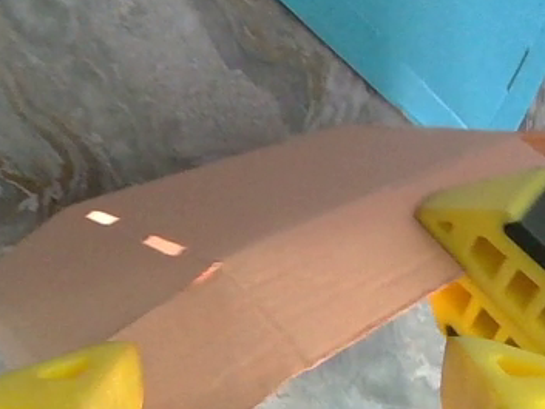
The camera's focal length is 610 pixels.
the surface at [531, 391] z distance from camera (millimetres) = 73
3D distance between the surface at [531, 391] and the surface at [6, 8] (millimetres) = 257
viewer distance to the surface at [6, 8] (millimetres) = 256
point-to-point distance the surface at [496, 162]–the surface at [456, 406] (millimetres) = 146
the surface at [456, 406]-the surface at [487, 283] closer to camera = surface at [456, 406]
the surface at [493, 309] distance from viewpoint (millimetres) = 169
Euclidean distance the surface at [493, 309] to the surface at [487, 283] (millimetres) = 8
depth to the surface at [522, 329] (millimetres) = 161
